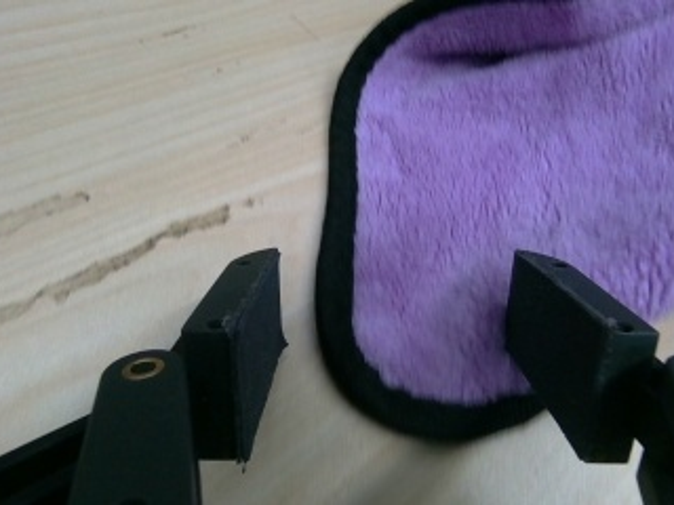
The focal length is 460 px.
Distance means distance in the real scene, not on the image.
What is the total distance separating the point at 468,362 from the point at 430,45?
112 mm

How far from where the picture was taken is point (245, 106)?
0.152m

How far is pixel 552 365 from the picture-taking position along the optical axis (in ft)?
0.263

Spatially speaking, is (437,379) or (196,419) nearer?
(196,419)

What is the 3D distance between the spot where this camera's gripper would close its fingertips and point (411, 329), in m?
0.013

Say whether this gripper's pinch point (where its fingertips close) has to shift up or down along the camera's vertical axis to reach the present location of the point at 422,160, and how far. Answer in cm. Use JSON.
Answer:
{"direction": "up", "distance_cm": 3.6}

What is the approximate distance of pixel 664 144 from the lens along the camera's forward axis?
0.454ft

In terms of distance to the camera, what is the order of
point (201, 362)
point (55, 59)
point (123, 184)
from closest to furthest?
point (201, 362)
point (123, 184)
point (55, 59)

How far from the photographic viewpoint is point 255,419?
3.04 inches

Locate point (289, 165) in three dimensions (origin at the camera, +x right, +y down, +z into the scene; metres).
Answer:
(-0.014, -0.027, 0.141)

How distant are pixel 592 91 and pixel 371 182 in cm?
8.4

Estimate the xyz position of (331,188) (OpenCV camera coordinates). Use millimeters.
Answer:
(-1, -19, 136)

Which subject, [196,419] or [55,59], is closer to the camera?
[196,419]

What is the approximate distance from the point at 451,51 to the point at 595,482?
14.0cm

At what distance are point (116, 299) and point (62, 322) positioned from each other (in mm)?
12

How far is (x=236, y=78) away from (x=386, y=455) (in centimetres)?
12.9

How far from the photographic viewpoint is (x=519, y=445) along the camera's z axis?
0.105 metres

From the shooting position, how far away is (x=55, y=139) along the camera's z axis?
13.6cm

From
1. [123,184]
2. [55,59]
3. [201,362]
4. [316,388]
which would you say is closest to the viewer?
[201,362]

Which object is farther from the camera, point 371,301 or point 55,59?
point 55,59

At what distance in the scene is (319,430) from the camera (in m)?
0.102

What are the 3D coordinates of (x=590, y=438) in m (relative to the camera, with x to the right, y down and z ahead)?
(0.040, 0.030, 0.071)

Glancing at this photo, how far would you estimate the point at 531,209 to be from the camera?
0.134m

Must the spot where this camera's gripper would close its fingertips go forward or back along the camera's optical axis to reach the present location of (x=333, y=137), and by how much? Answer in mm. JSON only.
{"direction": "forward", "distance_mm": 33}

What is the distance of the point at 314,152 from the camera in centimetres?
14.5

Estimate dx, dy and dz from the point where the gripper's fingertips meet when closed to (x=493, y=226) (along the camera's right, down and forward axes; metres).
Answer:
(0.031, -0.015, 0.018)
